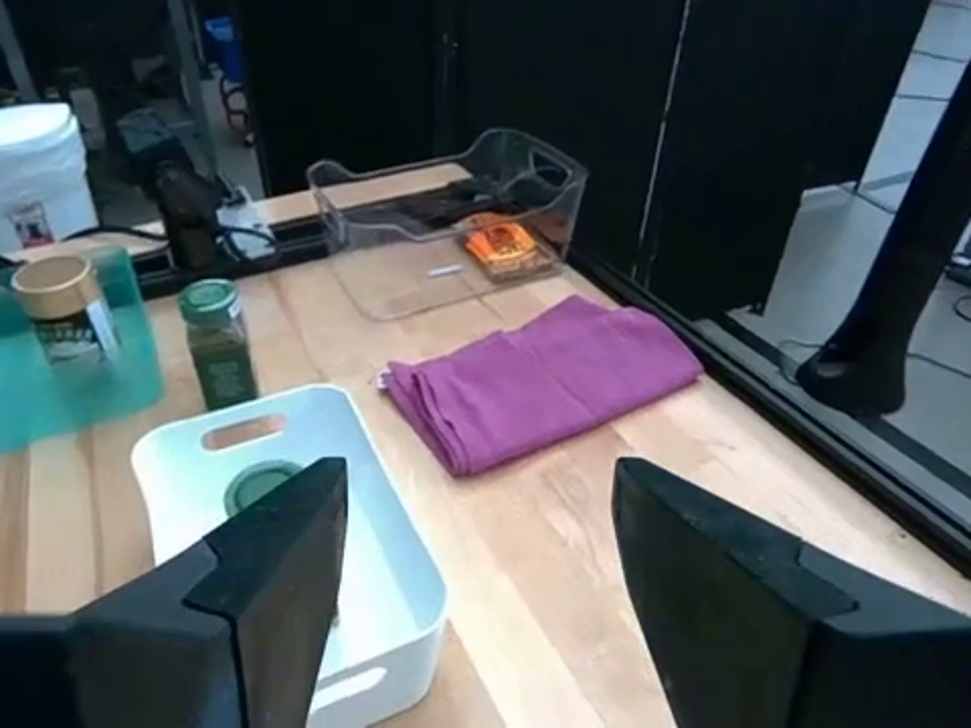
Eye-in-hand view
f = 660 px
- Trimming one side off the image so that the tan-lidded jar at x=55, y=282 is cut out, which side goes, the right or left? Format: JSON
- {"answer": "left"}
- With the camera held level facing south, which way from centre lies the tan-lidded jar, west or east? Format: JSON
- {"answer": "east"}
